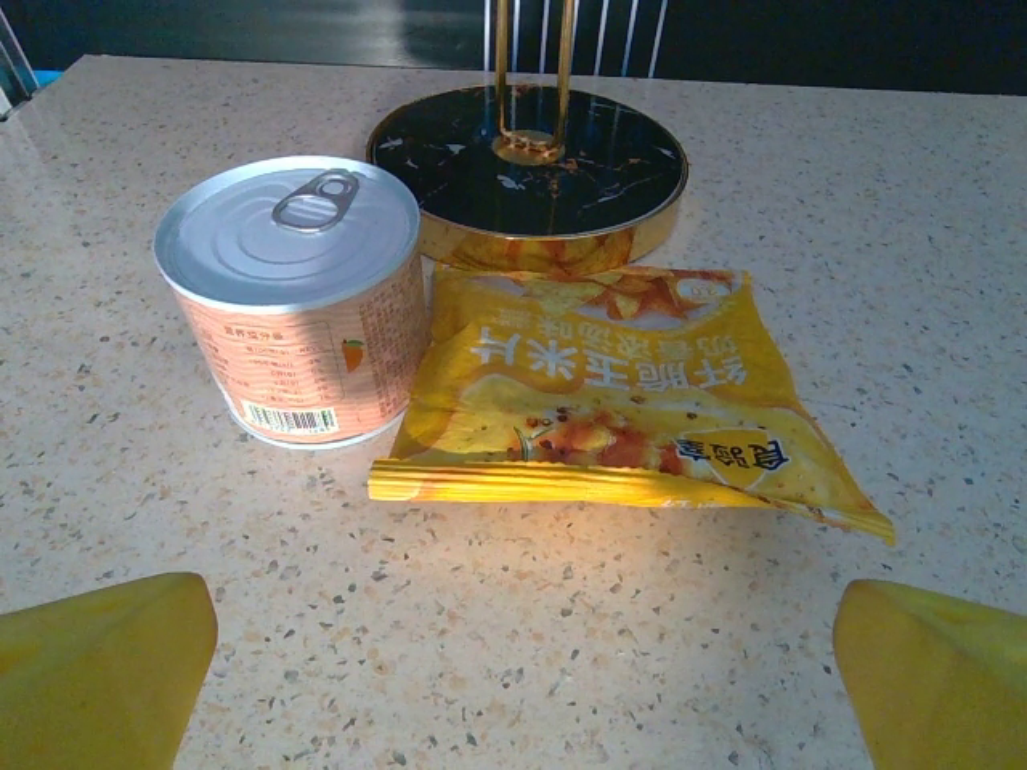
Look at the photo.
Is the tin can @ (x=297, y=307) more than 13 cm wide from edge to edge?
Answer:
No
Which 3D move takes the yellow snack bag @ (x=610, y=403) to the tin can @ (x=297, y=307), stated as camera left/right, up/down and forward/back distances? I need it in cm.
Answer:
8.4 cm to the left, 2.5 cm up, 2.8 cm back
Which horizontal direction in the frame leads the tin can @ (x=297, y=307) to the black round gold-rimmed stand @ (x=530, y=169)?
Answer:
Right
in terms of distance from the camera, is the black round gold-rimmed stand @ (x=530, y=169) farther or closer than the yellow snack bag @ (x=610, y=403)?
Answer:
Farther
Given the yellow snack bag @ (x=610, y=403), is the black round gold-rimmed stand @ (x=530, y=169) down or up from it in the picture?
Answer:
Up
